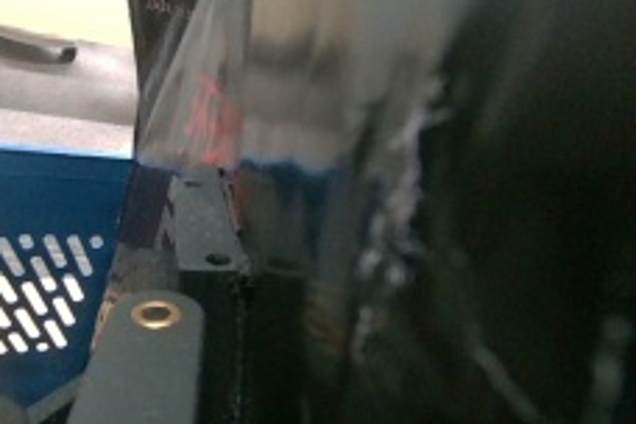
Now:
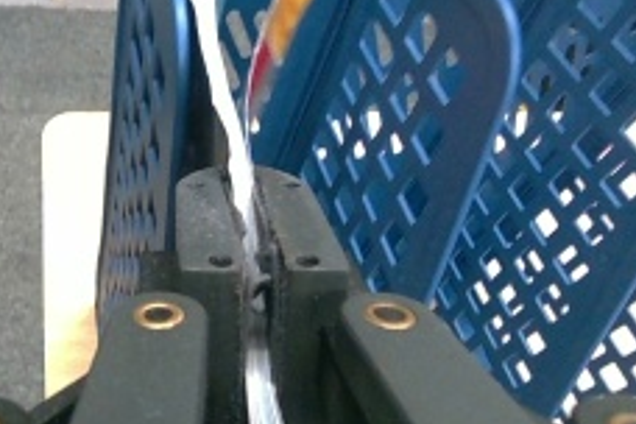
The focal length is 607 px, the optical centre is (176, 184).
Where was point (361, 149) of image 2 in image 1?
hidden
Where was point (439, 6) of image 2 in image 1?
hidden
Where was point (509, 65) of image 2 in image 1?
hidden
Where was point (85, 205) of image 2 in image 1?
out of view
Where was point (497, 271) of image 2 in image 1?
out of view
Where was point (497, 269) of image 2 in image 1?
out of view
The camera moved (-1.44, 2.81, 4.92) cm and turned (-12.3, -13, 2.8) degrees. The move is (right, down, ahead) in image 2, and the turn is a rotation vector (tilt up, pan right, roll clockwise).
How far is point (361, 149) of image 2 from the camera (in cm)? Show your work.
Match in image 1: hidden, so can't triangulate
Depth ≈ 22.6 cm
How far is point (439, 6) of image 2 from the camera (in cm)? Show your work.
Match in image 1: hidden, so can't triangulate
Depth ≈ 17.1 cm
